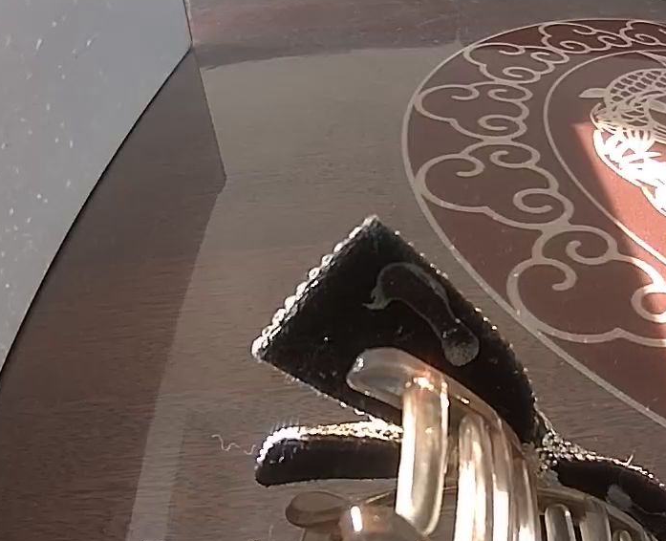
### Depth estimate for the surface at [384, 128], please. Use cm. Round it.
23 cm.

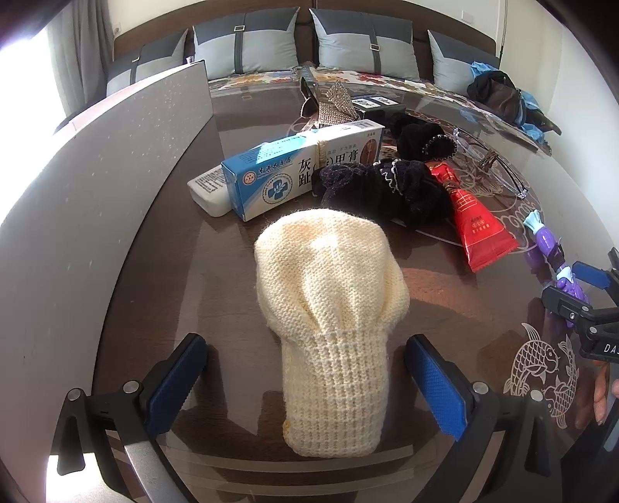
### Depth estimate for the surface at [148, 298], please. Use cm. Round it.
13 cm.

